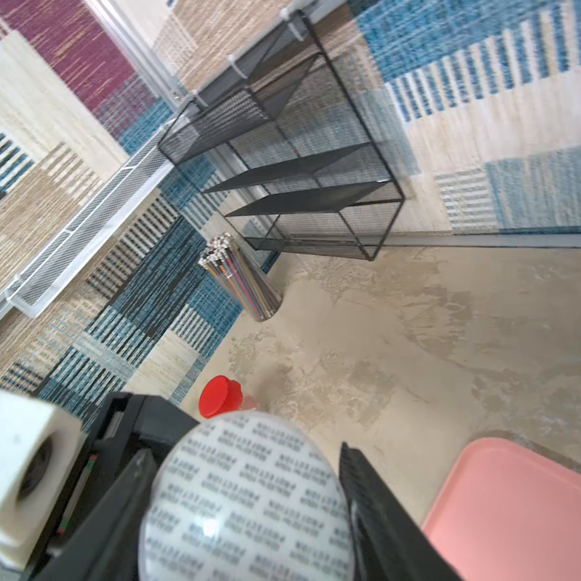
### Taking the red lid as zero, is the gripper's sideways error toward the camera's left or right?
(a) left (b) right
(b)

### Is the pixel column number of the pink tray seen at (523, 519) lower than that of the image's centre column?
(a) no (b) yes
(a)

